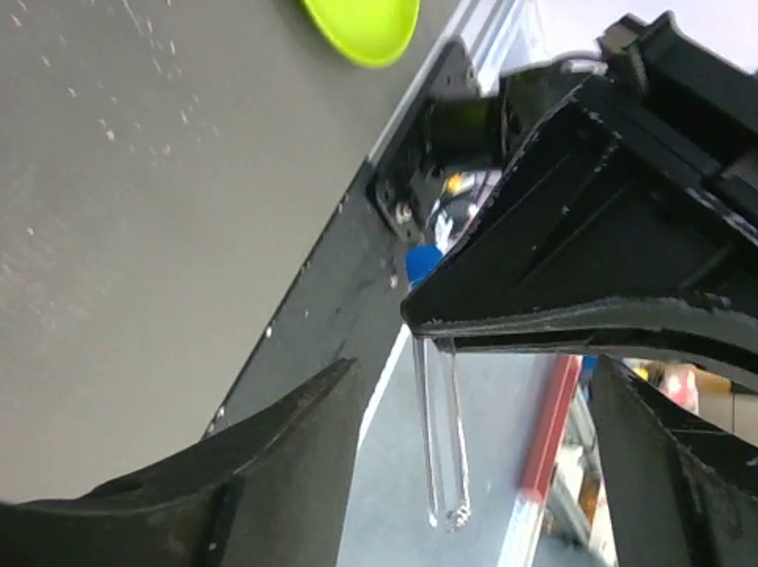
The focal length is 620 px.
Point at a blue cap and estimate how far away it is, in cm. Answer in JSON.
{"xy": [423, 257], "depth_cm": 20.2}
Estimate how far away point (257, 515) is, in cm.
8.0
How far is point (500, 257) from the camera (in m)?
0.173
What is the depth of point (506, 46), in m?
0.663
